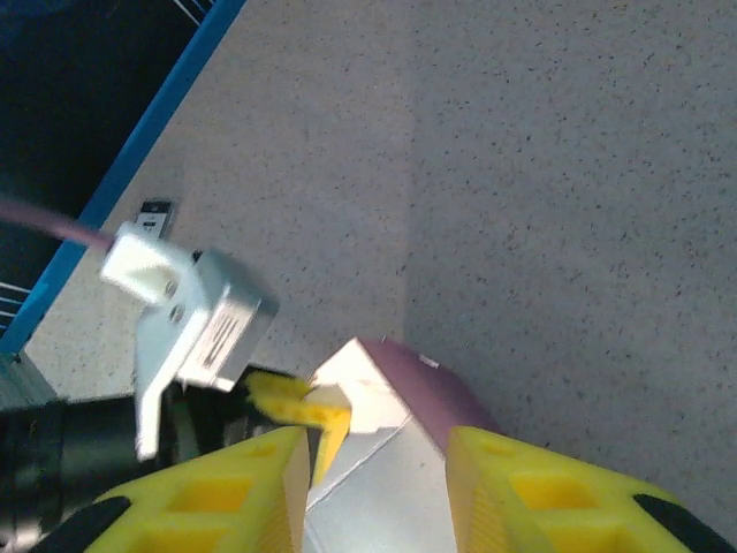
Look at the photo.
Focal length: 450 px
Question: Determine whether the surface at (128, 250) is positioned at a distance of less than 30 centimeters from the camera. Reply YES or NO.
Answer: YES.

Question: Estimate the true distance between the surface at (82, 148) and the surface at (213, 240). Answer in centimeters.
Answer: Estimated: 27.3 centimeters.

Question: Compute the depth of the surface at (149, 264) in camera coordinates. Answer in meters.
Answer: It's about 0.173 meters away.

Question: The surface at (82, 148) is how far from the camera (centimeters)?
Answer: 57.8 centimeters, roughly.

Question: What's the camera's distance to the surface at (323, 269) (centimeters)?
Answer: Maybe 39.7 centimeters.

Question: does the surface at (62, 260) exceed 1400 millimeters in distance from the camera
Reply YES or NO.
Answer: NO.

